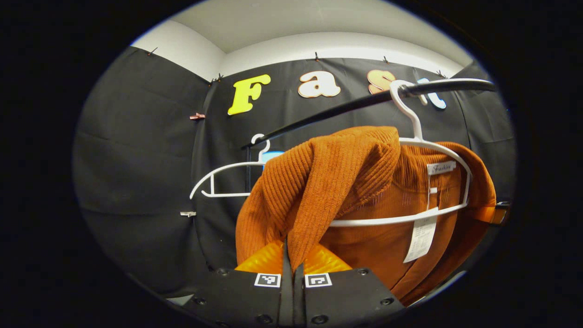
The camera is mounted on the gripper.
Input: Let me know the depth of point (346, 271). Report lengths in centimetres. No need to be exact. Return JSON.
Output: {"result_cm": 6}
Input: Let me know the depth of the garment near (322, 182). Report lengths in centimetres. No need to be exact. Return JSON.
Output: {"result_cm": 10}
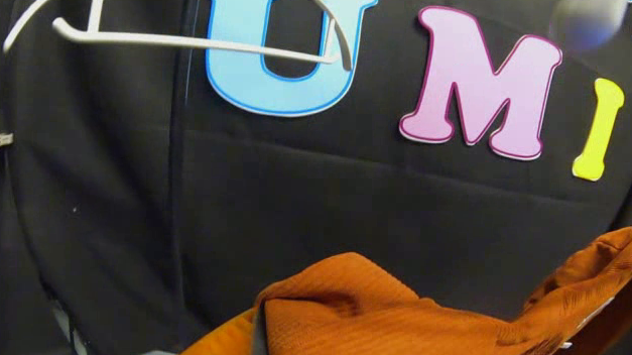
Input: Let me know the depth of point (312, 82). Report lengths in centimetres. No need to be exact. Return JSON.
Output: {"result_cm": 56}
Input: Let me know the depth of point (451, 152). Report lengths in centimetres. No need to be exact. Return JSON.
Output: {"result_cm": 62}
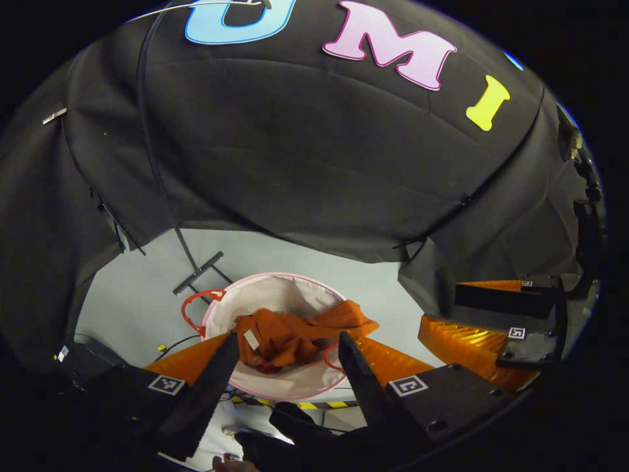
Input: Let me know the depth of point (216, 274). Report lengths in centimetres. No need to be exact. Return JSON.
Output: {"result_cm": 93}
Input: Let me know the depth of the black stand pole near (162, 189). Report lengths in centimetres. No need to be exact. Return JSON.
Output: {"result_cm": 46}
